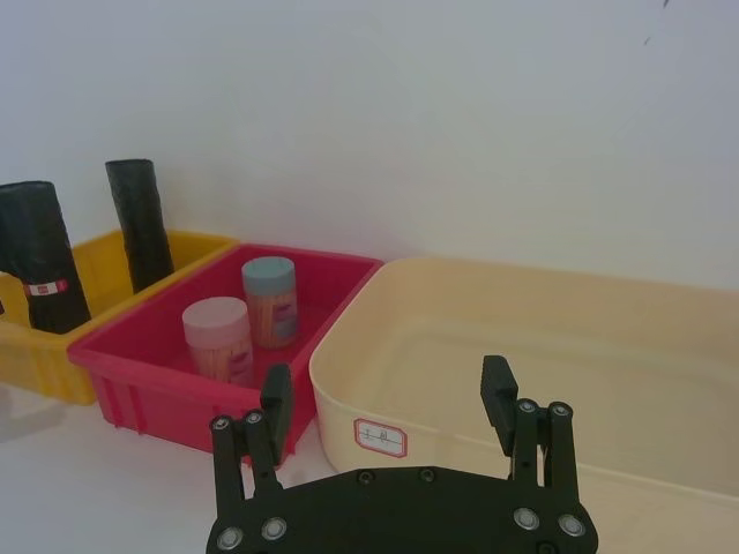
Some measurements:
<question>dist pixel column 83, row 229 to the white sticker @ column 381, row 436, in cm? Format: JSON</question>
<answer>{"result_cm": 57.2}</answer>
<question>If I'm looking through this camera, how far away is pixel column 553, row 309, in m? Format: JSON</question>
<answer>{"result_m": 0.448}</answer>
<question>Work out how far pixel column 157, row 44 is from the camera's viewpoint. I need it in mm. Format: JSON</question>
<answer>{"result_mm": 483}</answer>
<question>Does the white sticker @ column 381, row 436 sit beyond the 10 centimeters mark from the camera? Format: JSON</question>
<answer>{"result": true}</answer>
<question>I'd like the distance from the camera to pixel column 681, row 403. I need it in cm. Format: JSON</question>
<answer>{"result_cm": 37.7}</answer>
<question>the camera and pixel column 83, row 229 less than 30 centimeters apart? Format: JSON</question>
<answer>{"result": false}</answer>
